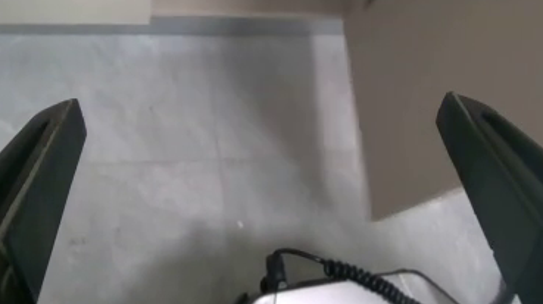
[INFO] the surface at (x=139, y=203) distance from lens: 32 inches
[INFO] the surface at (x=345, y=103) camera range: 40 inches
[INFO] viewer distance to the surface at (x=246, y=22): 38 inches
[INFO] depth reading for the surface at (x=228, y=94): 37 inches
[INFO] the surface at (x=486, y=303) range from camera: 37 inches
